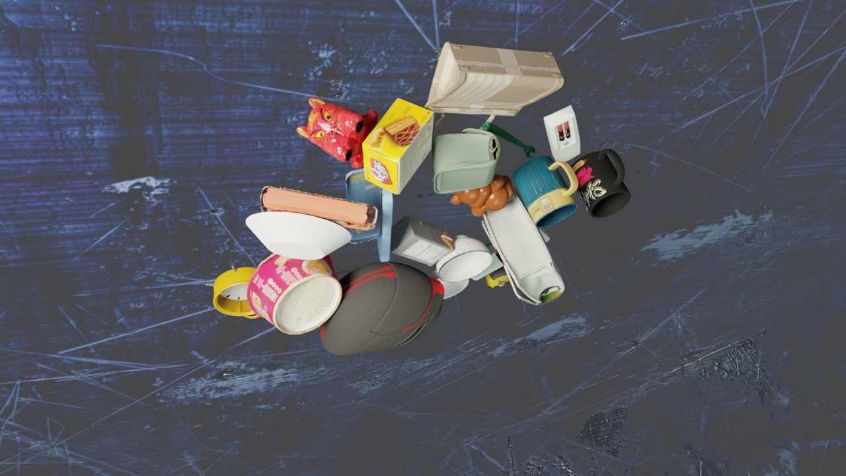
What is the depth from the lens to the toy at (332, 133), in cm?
87.4
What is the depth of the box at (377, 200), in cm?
105.4
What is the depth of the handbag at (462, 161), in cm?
96.9
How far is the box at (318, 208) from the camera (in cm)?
97.0
